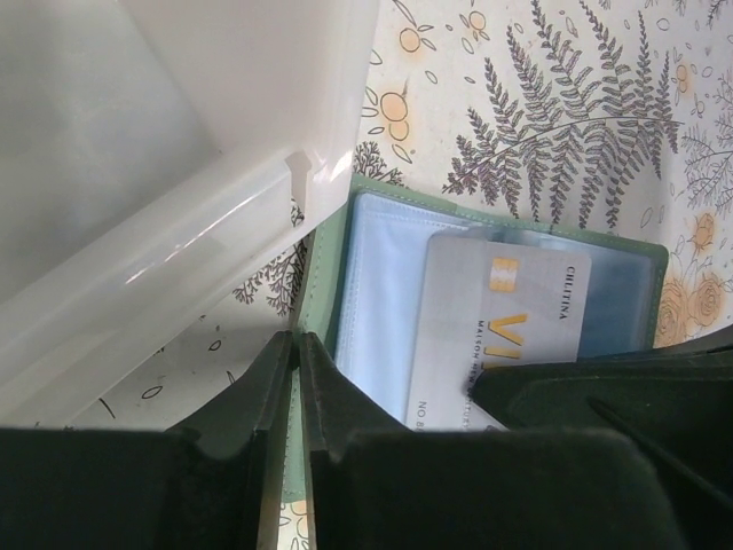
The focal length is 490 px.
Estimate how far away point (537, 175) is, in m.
0.200
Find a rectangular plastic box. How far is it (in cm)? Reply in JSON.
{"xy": [72, 146], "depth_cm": 12.1}
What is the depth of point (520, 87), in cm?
19.2
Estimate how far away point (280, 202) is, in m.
0.105
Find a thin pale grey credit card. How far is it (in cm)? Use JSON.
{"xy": [504, 291], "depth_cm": 16.5}
